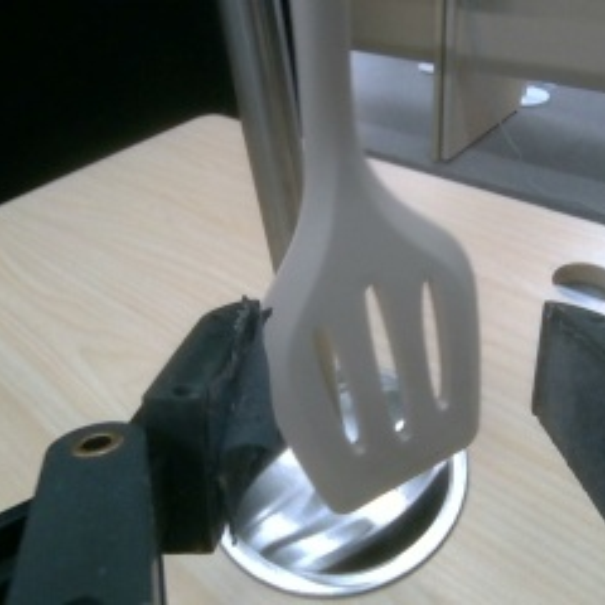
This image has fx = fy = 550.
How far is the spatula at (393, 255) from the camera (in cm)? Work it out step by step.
Real size ≈ 5.9 cm
Edges: (286, 255), (465, 255)
Size in the image = 465 − 286 = 179 px
Distance from the camera = focal length × real size ÷ size in the image = 550 × 5.9 ÷ 179 = 18.1 cm
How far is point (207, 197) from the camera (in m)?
0.564
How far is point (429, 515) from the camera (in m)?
0.283
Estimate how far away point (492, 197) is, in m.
0.529
